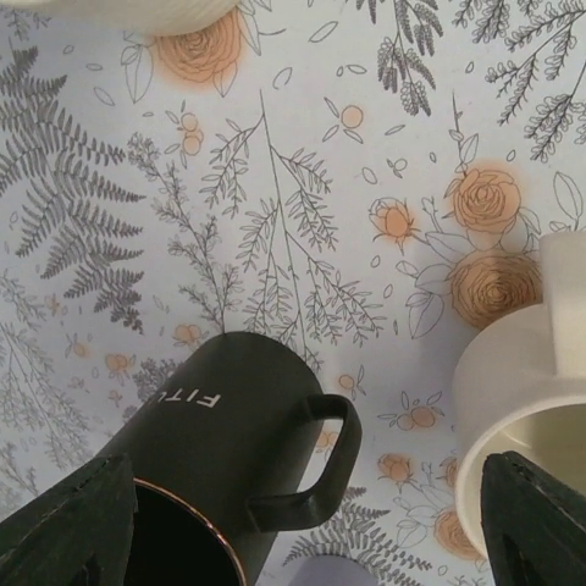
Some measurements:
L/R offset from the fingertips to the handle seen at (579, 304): 8.3 cm to the right
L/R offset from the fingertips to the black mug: 3.3 cm to the left
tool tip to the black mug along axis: 9.3 cm
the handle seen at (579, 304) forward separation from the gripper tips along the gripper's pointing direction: 7.2 cm
